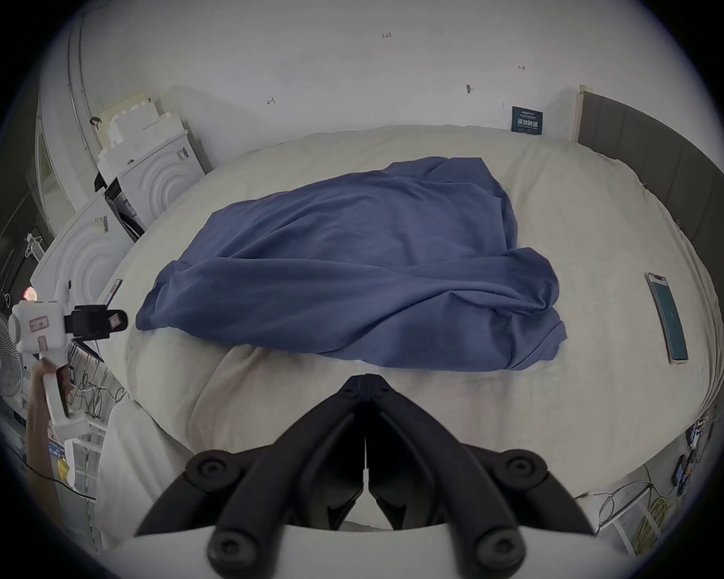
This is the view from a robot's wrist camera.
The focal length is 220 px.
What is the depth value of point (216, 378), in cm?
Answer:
20.1 cm.
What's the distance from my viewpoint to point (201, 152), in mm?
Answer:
1074 mm.
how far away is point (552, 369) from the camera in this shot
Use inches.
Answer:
5.8 in.
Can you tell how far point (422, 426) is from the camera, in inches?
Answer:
2.5 in.
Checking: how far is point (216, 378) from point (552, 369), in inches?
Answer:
13.5 in.
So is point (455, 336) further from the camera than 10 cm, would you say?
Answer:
Yes.
